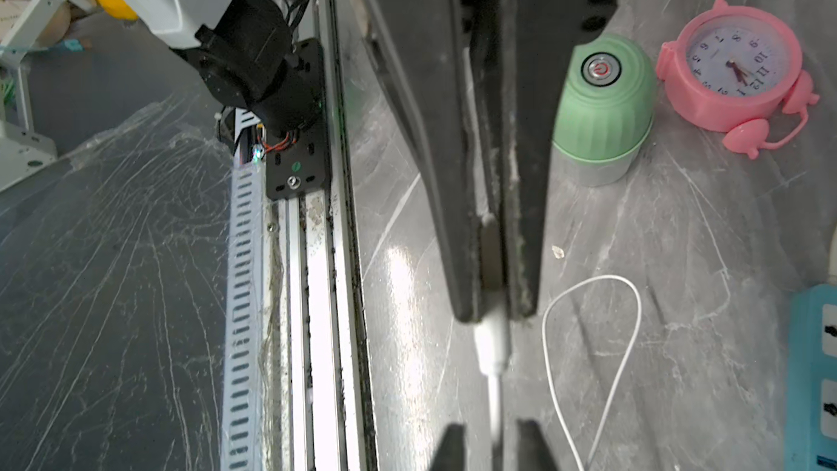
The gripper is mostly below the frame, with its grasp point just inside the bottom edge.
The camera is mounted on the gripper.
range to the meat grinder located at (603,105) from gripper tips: 25.1 cm
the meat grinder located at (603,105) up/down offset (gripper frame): Up 2.1 cm
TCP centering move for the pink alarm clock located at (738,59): Right 23.3 cm, then up 3.7 cm
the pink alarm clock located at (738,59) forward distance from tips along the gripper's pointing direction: 33.1 cm
